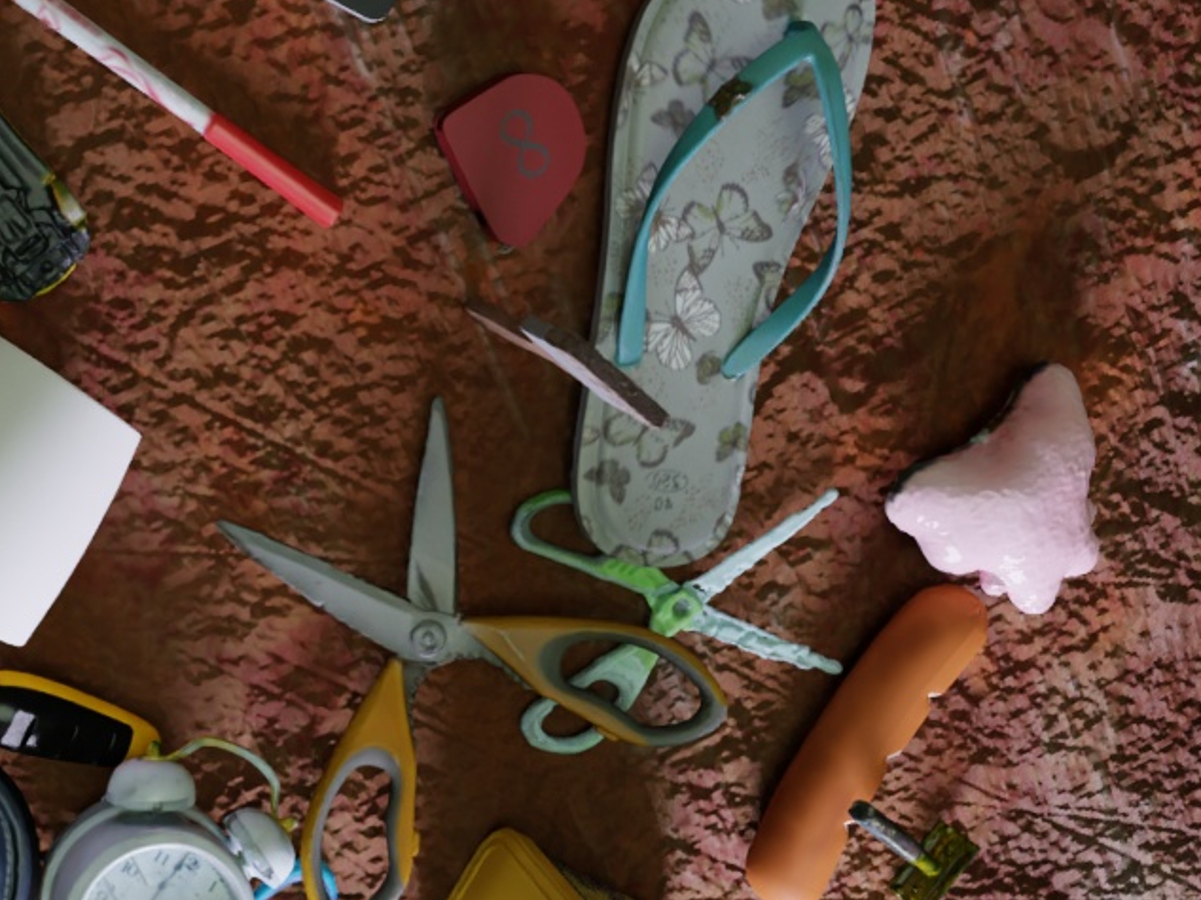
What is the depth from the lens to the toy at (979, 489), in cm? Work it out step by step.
Edge pixels: (900, 531), (1073, 372)
Actual size across the view ≈ 10.1 cm
Size in pixels = √((1073 − 900)² + (531 − 372)²) = 235 px
Focal length ≈ 1740 px
Depth = focal length × actual size / size in pixels = 1740 × 10.1 / 235 = 74.8 cm
